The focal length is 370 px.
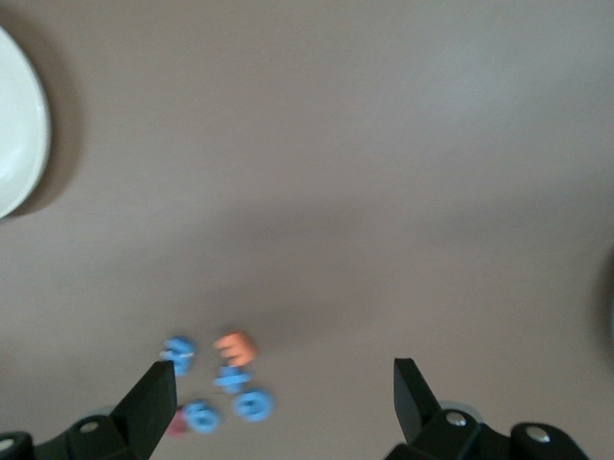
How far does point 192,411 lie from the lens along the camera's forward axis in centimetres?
37.9

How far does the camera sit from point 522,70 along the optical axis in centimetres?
29.4

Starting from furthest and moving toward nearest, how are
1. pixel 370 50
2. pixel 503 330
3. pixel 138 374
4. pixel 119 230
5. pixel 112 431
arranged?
1. pixel 138 374
2. pixel 119 230
3. pixel 503 330
4. pixel 370 50
5. pixel 112 431

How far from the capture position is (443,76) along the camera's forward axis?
0.987 ft

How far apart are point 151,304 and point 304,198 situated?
188 mm

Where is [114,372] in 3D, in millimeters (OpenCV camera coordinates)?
(-205, 149, 388)

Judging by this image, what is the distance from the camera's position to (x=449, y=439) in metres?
0.095

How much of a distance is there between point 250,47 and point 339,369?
0.304 metres

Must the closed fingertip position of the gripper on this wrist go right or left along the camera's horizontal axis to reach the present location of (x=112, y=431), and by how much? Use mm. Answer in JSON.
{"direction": "left", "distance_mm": 44}

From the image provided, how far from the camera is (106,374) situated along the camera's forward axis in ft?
1.280

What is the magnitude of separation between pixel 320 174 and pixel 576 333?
0.876 feet

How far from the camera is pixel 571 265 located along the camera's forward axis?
317 millimetres

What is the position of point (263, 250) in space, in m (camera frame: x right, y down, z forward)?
(-0.043, 0.018, 0.345)

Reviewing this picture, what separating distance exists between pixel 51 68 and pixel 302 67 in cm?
23.1

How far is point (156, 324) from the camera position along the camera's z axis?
0.372m

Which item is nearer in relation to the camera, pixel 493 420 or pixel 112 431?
pixel 112 431

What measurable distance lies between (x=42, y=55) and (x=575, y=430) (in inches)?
23.61

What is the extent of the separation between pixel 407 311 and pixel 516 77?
8.56 inches

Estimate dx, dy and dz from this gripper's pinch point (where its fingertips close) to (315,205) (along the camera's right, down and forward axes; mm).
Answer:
(16, -83, 168)

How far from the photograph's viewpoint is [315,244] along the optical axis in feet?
1.111

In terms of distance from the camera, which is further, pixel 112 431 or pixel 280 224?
pixel 280 224

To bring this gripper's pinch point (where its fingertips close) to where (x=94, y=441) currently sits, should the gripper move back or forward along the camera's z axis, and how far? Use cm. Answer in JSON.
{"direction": "back", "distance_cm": 6.7}

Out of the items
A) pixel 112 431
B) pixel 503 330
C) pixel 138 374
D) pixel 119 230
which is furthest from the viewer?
pixel 138 374

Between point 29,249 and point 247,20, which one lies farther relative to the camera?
point 29,249

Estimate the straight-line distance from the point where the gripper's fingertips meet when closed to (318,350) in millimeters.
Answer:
203

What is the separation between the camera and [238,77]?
1.045ft

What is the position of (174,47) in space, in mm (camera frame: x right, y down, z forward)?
(-117, -160, 320)
